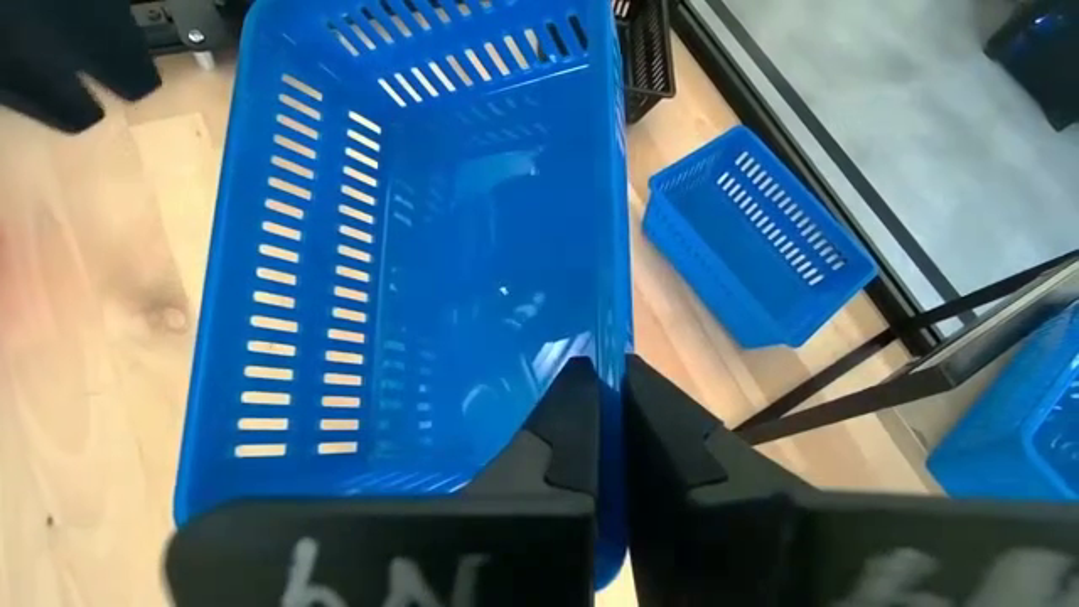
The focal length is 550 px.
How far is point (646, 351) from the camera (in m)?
0.401
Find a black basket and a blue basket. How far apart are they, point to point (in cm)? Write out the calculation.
Black basket: pixel (634, 41), depth ≈ 49.5 cm
Blue basket: pixel (773, 267), depth ≈ 45.7 cm
Gap across the image ≈ 23.5 cm
Depth gap = 49.5 - 45.7 = 3.8 cm
Distance = sqrt(gap across the image^2 + depth gap^2) = sqrt(23.5^2 + 3.8^2) = 23.8 cm
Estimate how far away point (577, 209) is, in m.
0.183
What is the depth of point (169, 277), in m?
0.348
